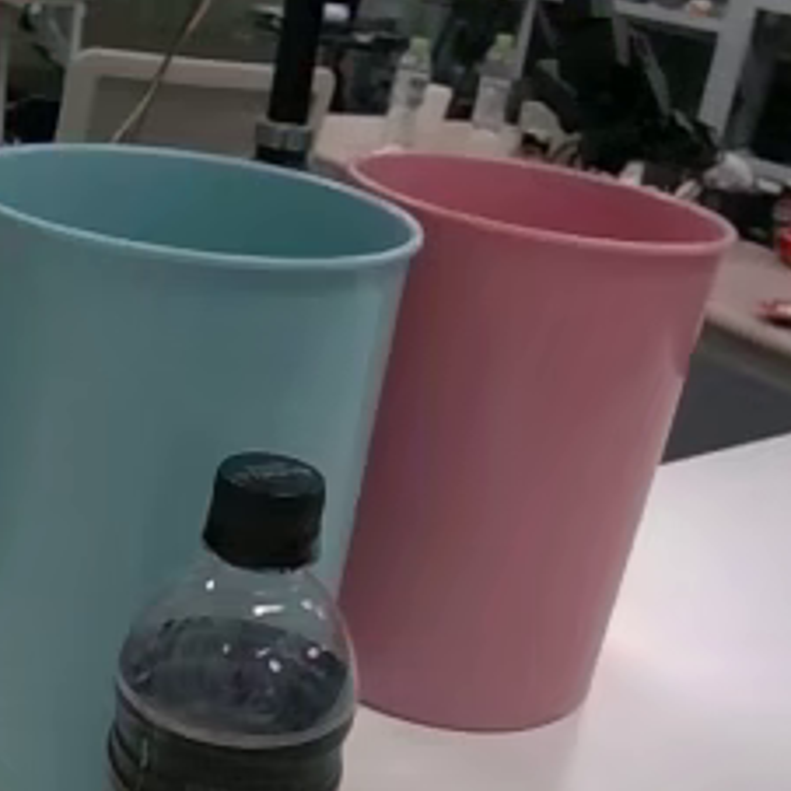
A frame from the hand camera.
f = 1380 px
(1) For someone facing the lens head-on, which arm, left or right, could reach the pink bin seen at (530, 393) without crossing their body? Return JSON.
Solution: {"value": "left"}
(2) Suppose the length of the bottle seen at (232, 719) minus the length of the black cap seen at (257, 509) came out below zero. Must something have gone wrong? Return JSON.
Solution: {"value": "yes"}
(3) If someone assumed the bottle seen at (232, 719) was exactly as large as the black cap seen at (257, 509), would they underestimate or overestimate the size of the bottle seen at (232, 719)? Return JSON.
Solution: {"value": "underestimate"}
